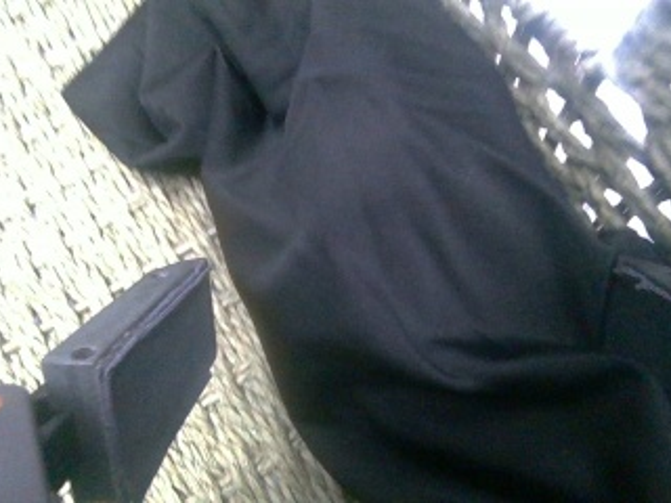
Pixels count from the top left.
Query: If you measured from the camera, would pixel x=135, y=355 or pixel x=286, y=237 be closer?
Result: pixel x=135, y=355
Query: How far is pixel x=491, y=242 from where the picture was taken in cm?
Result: around 10.6 centimeters
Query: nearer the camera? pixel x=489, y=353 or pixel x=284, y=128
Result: pixel x=489, y=353
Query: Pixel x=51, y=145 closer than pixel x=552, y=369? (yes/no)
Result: no
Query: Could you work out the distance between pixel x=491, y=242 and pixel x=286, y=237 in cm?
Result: around 5.2 centimeters
